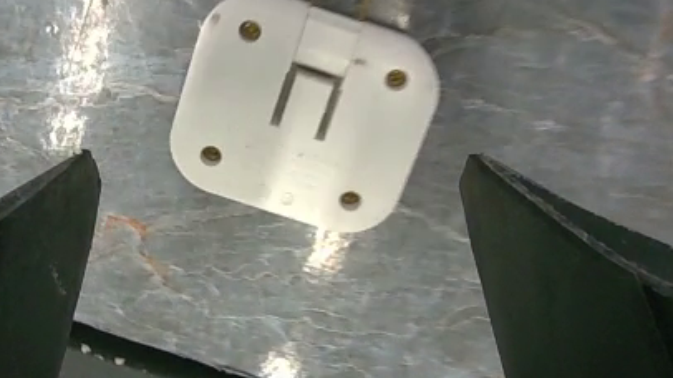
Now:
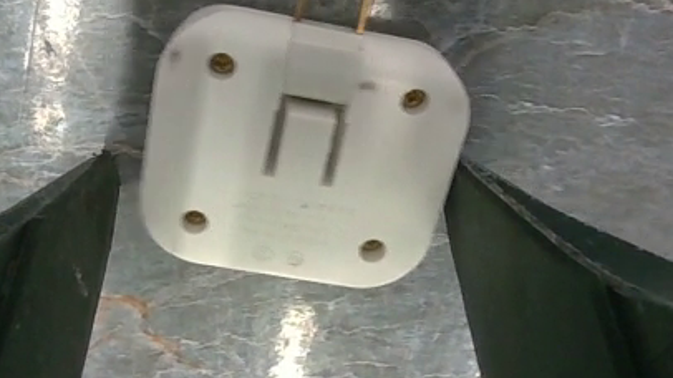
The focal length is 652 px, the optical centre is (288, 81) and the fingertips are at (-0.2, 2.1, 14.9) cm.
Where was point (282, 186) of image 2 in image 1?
[284, 136]
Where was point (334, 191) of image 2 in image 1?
[324, 146]
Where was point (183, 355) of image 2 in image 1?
[169, 279]
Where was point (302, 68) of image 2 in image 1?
[312, 43]
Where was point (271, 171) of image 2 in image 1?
[277, 123]
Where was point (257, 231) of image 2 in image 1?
[260, 170]
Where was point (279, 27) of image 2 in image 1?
[298, 8]
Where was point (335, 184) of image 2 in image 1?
[326, 141]
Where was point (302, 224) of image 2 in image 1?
[296, 170]
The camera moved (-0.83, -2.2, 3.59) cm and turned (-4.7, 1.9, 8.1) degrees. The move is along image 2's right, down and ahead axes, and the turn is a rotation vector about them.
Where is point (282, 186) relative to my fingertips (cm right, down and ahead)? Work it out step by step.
Match in image 1: (284, 136)
Lens distortion: small
Without the rotation = (284, 136) rotated by (4.7, -1.9, -8.1) degrees = (266, 84)
Shift in y = 84 - 186 = -102 px
Pixels from centre = 84 - 81 = 3 px
Depth = (focal length * move down - pixels from centre * move ahead) / shift = (652 * (-2.2) - 3 * 3.59) / (-102) = (-1434.4 - 10.77) / (-102) = -1445.17 / (-102) = 14.2 cm
Right of the camera = (x - centre x) * depth / focal length = (282 - 288) * 14.2 / 652 = -0.1 cm
Down from the camera = (y - centre y) * depth / focal length = (186 - 81) * 14.2 / 652 = 2.3 cm
Offset = (right, down, depth) - fingertips = (-0.1, 2.3, 14.2) - (-0.2, 2.1, 14.9) = (0.1, 0.2, -0.7) cm
Would the fingertips close on that exact spot? yes
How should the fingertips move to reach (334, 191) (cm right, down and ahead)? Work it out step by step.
Match in image 1: (324, 146)
Lens distortion: small
Without the rotation = (324, 146) rotated by (4.7, -1.9, -8.1) degrees = (307, 88)
Shift in y = 88 - 191 = -103 px
Pixels from centre = 88 - 81 = 7 px
Depth = (focal length * move down - pixels from centre * move ahead) / shift = (652 * (-2.2) - 7 * 3.59) / (-103) = (-1434.4 - 25.13) / (-103) = -1459.53 / (-103) = 14.2 cm
Right of the camera = (x - centre x) * depth / focal length = (334 - 288) * 14.2 / 652 = 1.0 cm
Down from the camera = (y - centre y) * depth / focal length = (191 - 81) * 14.2 / 652 = 2.4 cm
Offset = (right, down, depth) - fingertips = (1.0, 2.4, 14.2) - (-0.2, 2.1, 14.9) = (1.2, 0.3, -0.7) cm
Would the fingertips close on that exact spot? yes
